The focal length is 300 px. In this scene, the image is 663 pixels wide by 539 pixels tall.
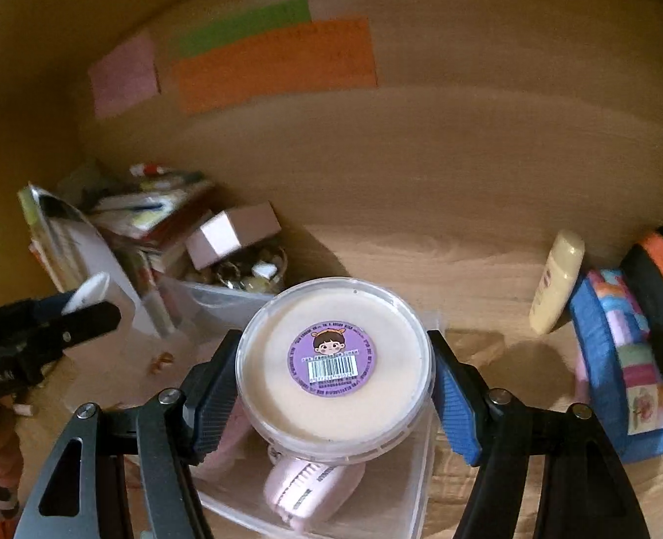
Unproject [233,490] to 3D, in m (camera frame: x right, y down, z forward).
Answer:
(-0.073, 0.164, 0.174)

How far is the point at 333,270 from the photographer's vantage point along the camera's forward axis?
1.113 ft

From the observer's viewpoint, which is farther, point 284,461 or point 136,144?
point 136,144

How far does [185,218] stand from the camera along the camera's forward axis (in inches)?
11.07

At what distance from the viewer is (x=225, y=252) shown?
26.7 centimetres

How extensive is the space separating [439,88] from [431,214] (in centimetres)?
11.5

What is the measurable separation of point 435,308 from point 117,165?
0.462m

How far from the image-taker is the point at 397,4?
6.37 inches

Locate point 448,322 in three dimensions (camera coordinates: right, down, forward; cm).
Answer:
(11.7, 5.3, 28.4)

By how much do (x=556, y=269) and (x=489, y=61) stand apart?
179 mm

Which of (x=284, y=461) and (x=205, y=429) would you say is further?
(x=284, y=461)

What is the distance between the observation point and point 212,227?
26.2 cm

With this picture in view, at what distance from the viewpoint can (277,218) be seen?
31.7 cm

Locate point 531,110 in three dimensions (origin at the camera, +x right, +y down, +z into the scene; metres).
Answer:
(0.159, -0.125, 0.178)

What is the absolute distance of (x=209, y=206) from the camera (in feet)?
1.038

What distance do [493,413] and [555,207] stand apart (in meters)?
0.237

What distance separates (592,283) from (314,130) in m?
0.289

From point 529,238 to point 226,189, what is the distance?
321 millimetres

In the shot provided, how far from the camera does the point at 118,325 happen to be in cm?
14.9

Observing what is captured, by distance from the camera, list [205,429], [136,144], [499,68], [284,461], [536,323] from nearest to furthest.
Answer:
1. [205,429]
2. [284,461]
3. [499,68]
4. [536,323]
5. [136,144]

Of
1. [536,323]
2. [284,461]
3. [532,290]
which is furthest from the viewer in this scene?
[532,290]

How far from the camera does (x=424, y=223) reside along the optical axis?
274 mm
